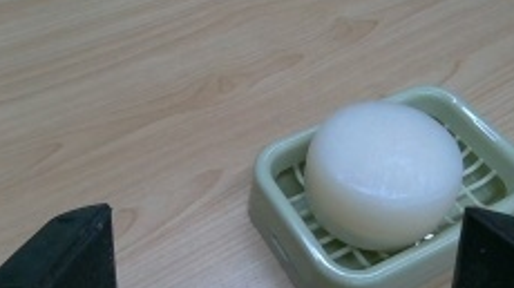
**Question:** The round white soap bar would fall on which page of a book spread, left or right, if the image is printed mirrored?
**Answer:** Left

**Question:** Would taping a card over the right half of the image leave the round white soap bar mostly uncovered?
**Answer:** No

